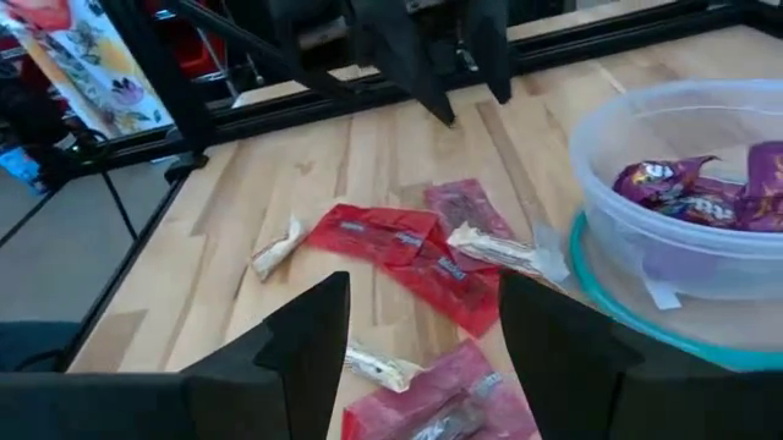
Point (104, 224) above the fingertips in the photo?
yes
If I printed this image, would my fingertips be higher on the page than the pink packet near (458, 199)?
no
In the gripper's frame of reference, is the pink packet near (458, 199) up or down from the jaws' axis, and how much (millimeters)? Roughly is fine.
down: 53 mm
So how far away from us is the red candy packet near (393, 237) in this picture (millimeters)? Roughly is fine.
approximately 334 mm
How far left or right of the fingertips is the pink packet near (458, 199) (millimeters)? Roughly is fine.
right: 51 mm
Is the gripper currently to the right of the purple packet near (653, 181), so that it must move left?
no
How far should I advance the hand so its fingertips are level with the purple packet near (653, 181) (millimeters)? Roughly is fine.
approximately 137 mm
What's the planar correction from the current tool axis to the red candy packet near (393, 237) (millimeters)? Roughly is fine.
left: 8 mm / down: 75 mm
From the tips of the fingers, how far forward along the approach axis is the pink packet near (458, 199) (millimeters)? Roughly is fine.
approximately 247 mm
